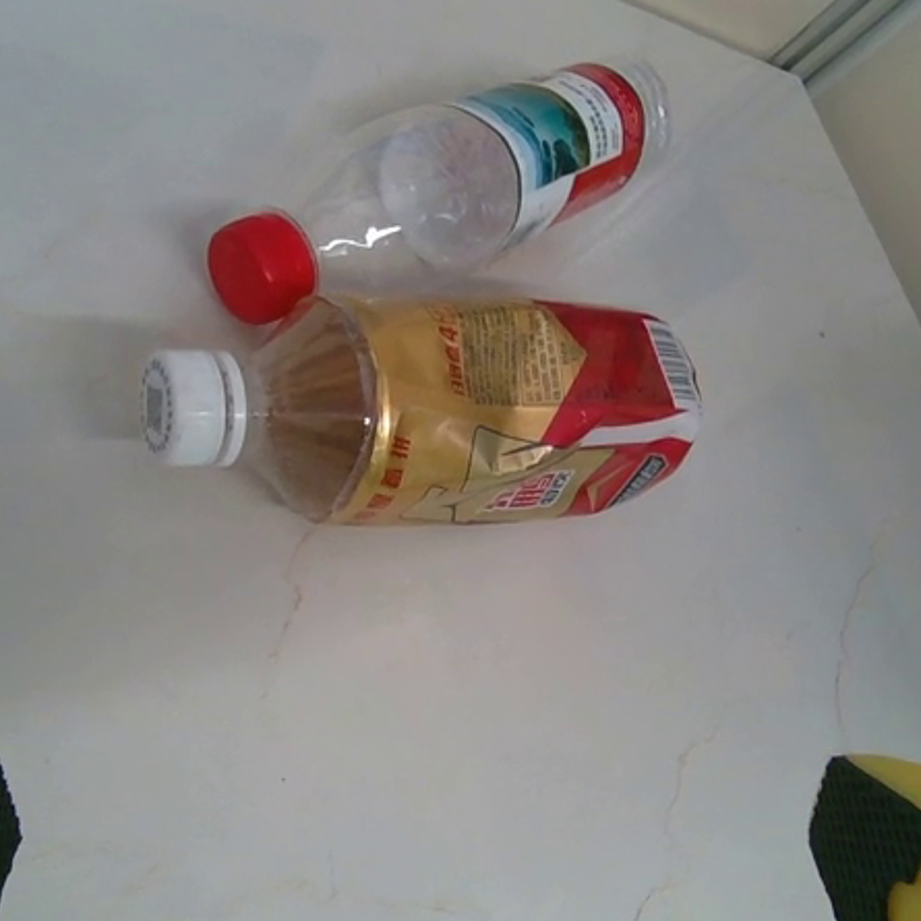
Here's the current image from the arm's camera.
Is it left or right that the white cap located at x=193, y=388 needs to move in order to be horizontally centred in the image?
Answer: right
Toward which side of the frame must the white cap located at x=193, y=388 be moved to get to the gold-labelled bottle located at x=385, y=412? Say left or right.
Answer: right
